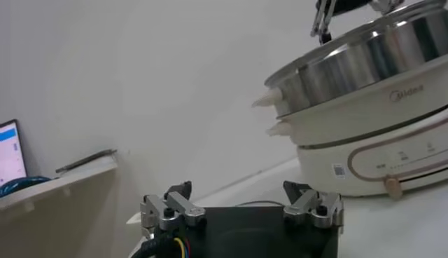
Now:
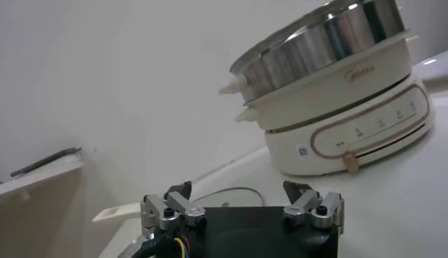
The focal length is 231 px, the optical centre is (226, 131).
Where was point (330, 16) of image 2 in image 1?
[375, 34]
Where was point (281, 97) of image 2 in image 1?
[318, 114]
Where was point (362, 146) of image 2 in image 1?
[406, 170]
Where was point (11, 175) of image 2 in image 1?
[56, 171]
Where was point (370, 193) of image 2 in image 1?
[416, 222]
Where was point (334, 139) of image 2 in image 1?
[374, 161]
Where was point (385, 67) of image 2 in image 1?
[436, 87]
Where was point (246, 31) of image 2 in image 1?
[280, 43]
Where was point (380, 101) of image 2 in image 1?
[429, 123]
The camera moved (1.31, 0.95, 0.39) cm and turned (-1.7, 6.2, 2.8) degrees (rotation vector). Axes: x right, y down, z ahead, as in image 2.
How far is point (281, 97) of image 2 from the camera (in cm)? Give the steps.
In image 1: (318, 114)
Lens distortion: small
Corrected for the turn = (318, 114) rotated by (1.7, -6.2, -2.8) degrees = (289, 104)
Disparity in x = 289 - 281 = 8 px, too small to triangulate
Depth by eye ~ 33.6 cm
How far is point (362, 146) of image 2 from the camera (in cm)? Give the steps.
In image 1: (406, 170)
Lens distortion: small
Corrected for the turn = (406, 170) rotated by (1.7, -6.2, -2.8) degrees = (370, 153)
Disparity in x = 370 - 362 = 8 px, too small to triangulate
Depth by eye ~ 29.1 cm
